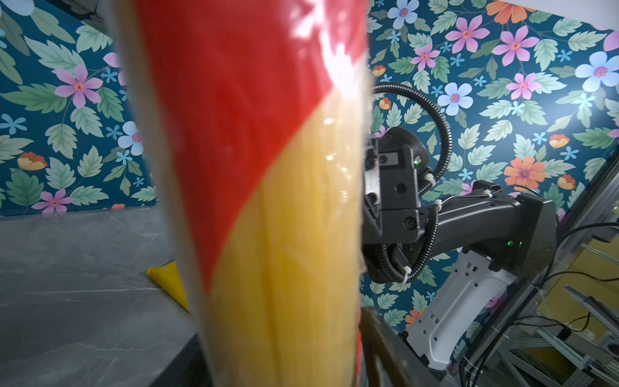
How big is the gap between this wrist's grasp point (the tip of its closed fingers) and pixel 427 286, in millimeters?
746

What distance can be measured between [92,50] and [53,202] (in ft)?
1.019

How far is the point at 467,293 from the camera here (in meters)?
0.357

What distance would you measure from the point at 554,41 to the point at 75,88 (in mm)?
1103

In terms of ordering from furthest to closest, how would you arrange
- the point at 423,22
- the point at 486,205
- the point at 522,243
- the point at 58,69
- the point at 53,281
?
the point at 423,22, the point at 58,69, the point at 53,281, the point at 522,243, the point at 486,205

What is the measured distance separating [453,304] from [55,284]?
0.650 metres

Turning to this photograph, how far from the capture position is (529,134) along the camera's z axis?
0.576 m

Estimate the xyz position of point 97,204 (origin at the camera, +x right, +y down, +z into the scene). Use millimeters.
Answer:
(-504, 21, 546)

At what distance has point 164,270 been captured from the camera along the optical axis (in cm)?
43.4

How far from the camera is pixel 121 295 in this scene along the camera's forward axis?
1.229 feet

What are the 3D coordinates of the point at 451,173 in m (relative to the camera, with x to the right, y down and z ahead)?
(0.461, -0.062, 0.642)

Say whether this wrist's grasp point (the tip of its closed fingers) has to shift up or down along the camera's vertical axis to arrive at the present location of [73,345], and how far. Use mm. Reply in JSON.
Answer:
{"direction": "down", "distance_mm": 135}

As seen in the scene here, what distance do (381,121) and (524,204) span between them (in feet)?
1.540

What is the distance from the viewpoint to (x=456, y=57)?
0.622 m

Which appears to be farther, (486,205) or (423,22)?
(423,22)

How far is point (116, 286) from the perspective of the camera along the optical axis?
38.4 cm

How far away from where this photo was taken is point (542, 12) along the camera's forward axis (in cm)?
55.6

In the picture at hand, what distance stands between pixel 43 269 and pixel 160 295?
0.177 metres

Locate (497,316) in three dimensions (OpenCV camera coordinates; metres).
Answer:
(0.557, 0.311, 0.597)

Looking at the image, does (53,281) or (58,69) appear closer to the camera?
(53,281)

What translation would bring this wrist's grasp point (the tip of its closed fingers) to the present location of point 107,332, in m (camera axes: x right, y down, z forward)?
(-0.277, 0.137, 0.223)

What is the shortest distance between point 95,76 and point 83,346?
0.456 meters

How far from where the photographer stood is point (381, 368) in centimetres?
7.0

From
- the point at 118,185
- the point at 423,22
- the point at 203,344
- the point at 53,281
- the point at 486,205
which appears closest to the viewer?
the point at 203,344

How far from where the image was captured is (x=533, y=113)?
1.874 feet

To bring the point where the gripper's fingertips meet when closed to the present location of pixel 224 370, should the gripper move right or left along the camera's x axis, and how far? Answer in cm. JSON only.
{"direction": "left", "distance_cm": 1.9}

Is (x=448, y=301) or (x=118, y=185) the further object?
(x=118, y=185)
